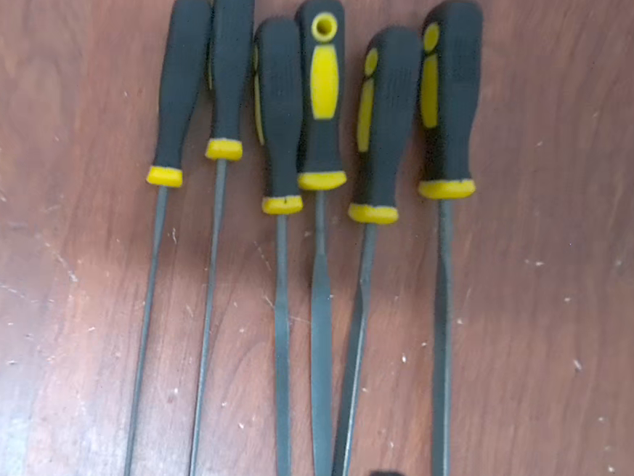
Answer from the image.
Query: Taking 32 centimetres as the threshold, is pixel (x=30, y=322) beyond it from the camera?
A: Yes B: No
Result: B
Query: Find the real distance, not the image one, between pixel (x=403, y=299) and pixel (x=30, y=322).
A: 21.8 centimetres B: 13.8 centimetres
Result: B
Query: Let me check the distance from pixel (x=22, y=123) to pixel (x=505, y=379).
A: 19.8 centimetres B: 35.4 centimetres
Result: A
Query: Tell me how far it is between pixel (x=414, y=35) and pixel (x=8, y=259).
A: 9.6 centimetres B: 15.8 centimetres C: 42.8 centimetres D: 26.0 centimetres
Result: B
Query: How far from the camera would you say pixel (x=520, y=17) is?
A: 20.9 centimetres B: 43.4 centimetres
Result: A
Query: What depth does the camera see pixel (x=505, y=379) at?
A: 5.7 centimetres B: 21.5 centimetres C: 11.0 centimetres D: 41.8 centimetres
Result: B
Query: Check: pixel (x=22, y=123) nearer than 30 centimetres to camera?
A: Yes B: No
Result: A
Query: what depth is pixel (x=8, y=259) at
A: 6.0 centimetres B: 3.7 centimetres C: 9.6 centimetres D: 15.5 centimetres
Result: D
